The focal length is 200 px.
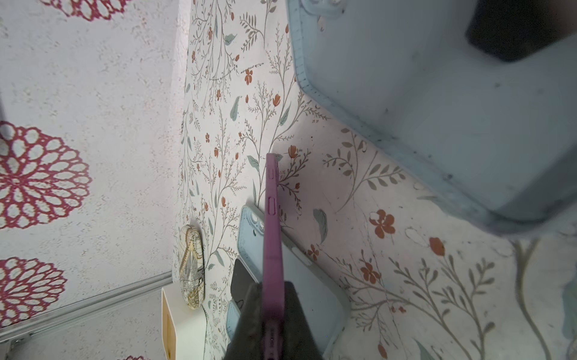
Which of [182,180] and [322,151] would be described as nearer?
[322,151]

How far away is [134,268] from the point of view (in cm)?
61.1

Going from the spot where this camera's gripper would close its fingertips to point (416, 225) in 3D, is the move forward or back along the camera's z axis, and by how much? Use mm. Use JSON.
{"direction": "forward", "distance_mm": 23}

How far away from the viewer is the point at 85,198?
0.452 metres

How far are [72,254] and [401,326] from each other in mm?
677

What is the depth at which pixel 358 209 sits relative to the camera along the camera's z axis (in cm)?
14.5

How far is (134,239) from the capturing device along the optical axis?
1.859ft

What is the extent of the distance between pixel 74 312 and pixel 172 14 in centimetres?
74.0

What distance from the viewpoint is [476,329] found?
0.101 metres

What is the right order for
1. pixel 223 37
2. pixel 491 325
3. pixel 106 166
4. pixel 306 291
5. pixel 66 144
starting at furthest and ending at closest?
pixel 106 166
pixel 66 144
pixel 223 37
pixel 306 291
pixel 491 325

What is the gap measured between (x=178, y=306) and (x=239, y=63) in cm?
44.2

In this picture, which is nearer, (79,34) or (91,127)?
(79,34)

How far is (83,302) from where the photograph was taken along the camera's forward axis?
0.560 m

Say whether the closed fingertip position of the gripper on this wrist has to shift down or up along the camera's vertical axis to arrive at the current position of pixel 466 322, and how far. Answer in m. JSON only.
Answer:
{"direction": "down", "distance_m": 0.018}

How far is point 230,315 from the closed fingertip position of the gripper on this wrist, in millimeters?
265

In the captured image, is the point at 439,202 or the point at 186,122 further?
the point at 186,122

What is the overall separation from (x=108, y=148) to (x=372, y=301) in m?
0.530

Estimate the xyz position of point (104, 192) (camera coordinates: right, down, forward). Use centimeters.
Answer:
(-38.5, 3.1, 47.0)

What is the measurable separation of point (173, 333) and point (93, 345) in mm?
321

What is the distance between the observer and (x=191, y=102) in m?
0.387

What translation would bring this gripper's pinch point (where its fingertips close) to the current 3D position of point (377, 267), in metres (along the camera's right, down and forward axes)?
(0.073, 0.006, 0.043)

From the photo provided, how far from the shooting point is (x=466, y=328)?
0.104m

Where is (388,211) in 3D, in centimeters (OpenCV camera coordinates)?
(7.5, 2.0, 12.9)

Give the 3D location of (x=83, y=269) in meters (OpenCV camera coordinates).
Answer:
(-0.487, 0.222, 0.525)

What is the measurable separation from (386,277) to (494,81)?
11.3 centimetres

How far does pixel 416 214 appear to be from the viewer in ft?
0.385

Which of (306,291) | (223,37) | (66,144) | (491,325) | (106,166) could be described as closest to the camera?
(491,325)
